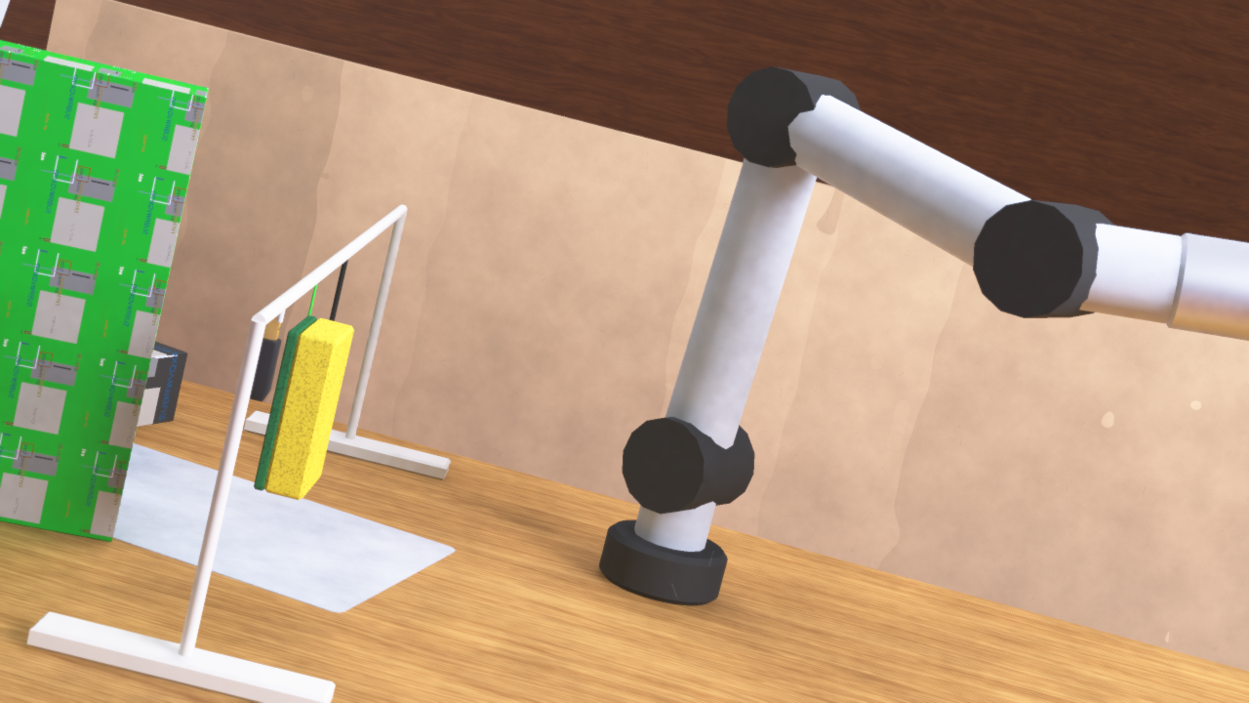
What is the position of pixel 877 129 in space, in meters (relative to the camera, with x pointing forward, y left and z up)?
(1.410, -0.163, 0.143)

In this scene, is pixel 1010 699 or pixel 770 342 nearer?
pixel 1010 699

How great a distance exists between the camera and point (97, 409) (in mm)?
1338

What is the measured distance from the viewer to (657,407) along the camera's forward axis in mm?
2012

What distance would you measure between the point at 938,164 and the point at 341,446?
57.4cm

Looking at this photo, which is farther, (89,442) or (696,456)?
(696,456)

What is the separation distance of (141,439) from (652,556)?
1.284 ft

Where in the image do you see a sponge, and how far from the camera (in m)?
[303, 407], 1.266 m

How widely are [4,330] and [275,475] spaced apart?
0.642 ft

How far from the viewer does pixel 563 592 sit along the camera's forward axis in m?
1.493

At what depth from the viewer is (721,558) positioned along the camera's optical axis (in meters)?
1.547

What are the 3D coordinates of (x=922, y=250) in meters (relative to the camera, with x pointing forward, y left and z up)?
(1.961, -0.266, 0.090)

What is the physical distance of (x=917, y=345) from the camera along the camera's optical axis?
6.475ft

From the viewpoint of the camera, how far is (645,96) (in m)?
5.090

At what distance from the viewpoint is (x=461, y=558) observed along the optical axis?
151.3 centimetres

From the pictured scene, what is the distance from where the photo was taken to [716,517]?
6.627 feet

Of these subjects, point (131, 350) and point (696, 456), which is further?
point (696, 456)

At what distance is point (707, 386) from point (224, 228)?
69.2 cm
